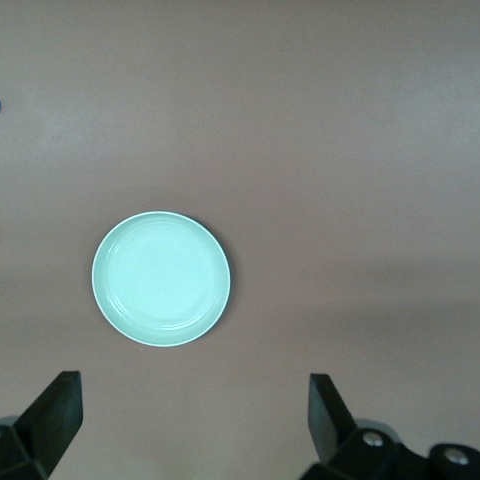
Where does the blue plate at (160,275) sit laterally compared with the fingertips?
8.0 centimeters to the left
Advance the TCP 90 centimeters along its approach direction: would it remain short of the blue plate?
no
